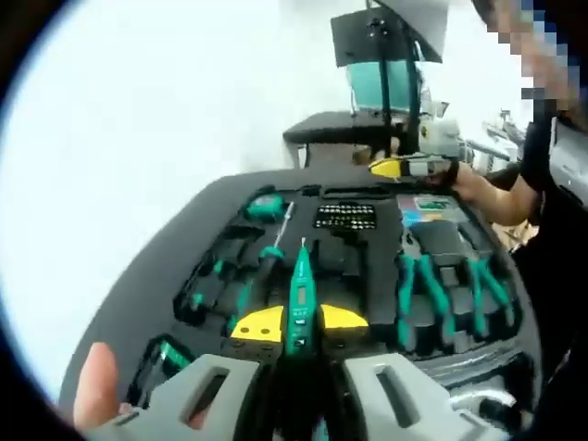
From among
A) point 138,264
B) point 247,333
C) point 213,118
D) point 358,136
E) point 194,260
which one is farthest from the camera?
point 358,136

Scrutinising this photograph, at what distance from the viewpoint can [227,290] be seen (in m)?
0.192

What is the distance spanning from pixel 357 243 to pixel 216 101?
0.639m

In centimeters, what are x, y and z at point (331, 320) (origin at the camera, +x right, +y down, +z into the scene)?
(1.9, 5.1, 9.0)

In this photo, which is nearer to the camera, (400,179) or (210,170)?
(400,179)

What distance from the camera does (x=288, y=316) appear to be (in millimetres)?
106

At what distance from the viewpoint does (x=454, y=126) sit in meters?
0.230

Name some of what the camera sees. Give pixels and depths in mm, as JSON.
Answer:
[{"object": "screwdriver", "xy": [267, 262], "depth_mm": 214}, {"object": "open black toolbox", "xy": [208, 284], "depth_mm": 202}, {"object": "chair", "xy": [369, 128], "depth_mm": 890}, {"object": "green tester pen", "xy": [302, 289], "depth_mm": 125}]

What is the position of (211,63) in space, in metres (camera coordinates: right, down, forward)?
(-0.285, -0.534, 0.467)

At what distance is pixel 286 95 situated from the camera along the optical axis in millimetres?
1078

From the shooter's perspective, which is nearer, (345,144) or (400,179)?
(400,179)

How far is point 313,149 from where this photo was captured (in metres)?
1.225

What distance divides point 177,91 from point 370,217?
56.5 centimetres

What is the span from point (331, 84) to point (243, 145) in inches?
70.97

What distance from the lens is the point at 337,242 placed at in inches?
8.74

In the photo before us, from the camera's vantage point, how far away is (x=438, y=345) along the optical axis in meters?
0.098

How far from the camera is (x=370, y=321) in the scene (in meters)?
0.135

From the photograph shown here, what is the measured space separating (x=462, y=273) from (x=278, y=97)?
1161 millimetres
